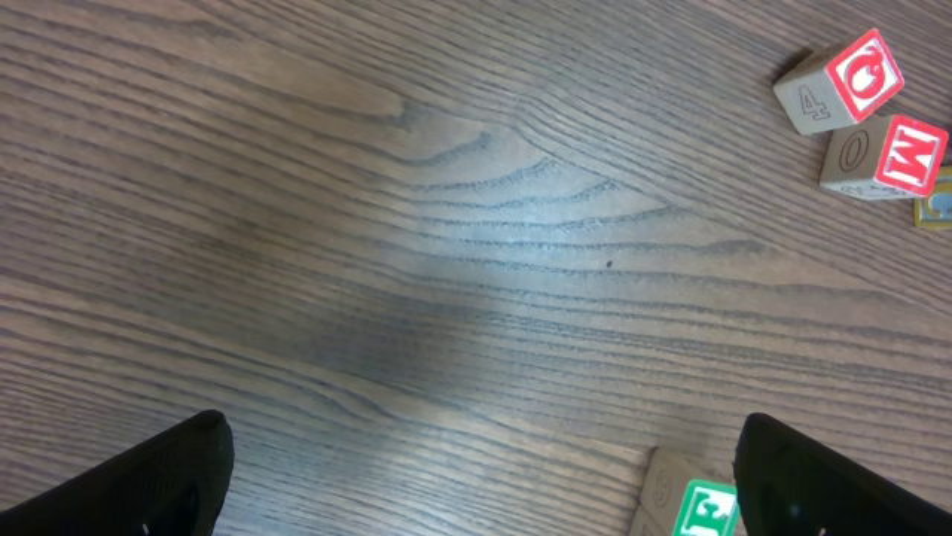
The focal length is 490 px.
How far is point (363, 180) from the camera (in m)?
0.207
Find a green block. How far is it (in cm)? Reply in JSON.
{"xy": [708, 498], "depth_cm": 21.4}
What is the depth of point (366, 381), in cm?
21.6
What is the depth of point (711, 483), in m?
0.215
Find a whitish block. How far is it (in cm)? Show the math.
Position in the image: (844, 81)
Opposite edges: (822, 51), (858, 123)
Span in pixels = √((858 - 822)² + (123 - 51)²) = 80 px
Actual span ≈ 3.6 cm
Depth = focal length × actual span / span in pixels = 490 × 3.6 / 80 = 22.1 cm
